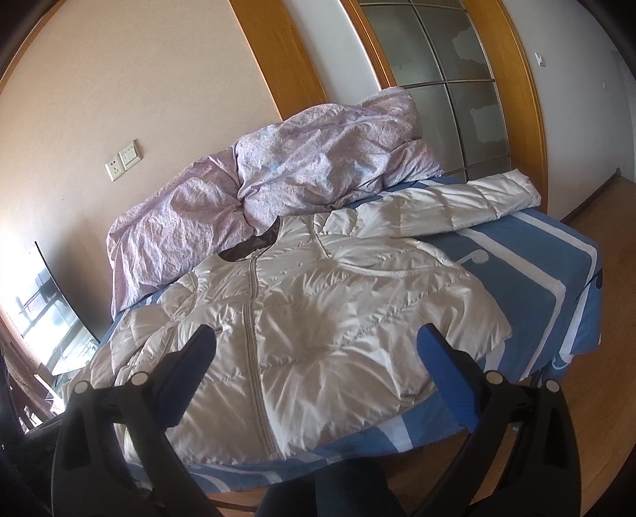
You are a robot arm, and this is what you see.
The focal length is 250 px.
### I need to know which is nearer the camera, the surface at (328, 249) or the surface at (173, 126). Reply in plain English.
Of the surface at (328, 249) and the surface at (173, 126), the lower depth value goes to the surface at (328, 249).

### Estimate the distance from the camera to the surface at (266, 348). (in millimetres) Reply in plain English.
In this image, the depth of the surface at (266, 348) is roughly 255 mm.

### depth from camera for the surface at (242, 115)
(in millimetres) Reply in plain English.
The surface at (242, 115) sits 663 mm from the camera.

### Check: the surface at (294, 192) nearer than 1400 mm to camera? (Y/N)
Y

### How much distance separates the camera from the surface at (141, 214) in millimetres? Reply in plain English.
The surface at (141, 214) sits 651 mm from the camera.

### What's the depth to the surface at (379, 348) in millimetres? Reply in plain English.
The camera sees the surface at (379, 348) at a depth of 208 mm.

